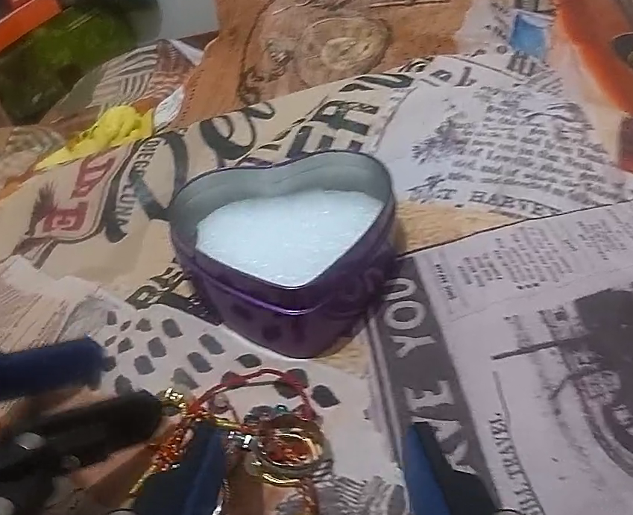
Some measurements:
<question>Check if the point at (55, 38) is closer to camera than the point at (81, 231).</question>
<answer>No</answer>
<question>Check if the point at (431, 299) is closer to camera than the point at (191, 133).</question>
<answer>Yes</answer>
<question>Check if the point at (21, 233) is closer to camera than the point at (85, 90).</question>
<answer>Yes</answer>
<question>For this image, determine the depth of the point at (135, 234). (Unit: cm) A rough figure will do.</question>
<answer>Roughly 29 cm</answer>
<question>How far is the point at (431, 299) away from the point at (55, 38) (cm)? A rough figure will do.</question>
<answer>Roughly 162 cm</answer>
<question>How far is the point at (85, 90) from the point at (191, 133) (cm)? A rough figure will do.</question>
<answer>Roughly 93 cm</answer>
